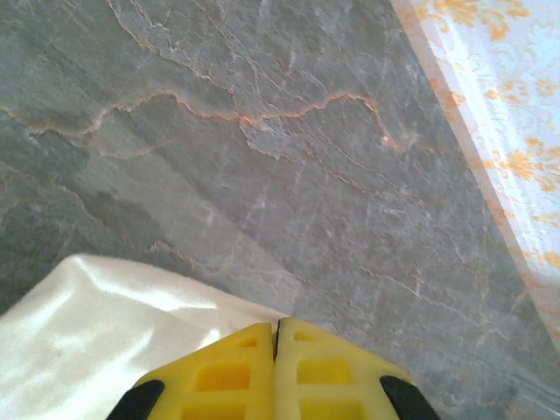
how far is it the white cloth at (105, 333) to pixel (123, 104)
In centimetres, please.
9 centimetres.
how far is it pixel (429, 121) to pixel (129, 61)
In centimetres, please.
19 centimetres.
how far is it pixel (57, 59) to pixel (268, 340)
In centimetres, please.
11 centimetres.
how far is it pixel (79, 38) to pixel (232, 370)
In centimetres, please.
12 centimetres.
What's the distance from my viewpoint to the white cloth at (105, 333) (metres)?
0.13 metres.
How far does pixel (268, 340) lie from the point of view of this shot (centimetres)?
8 centimetres.
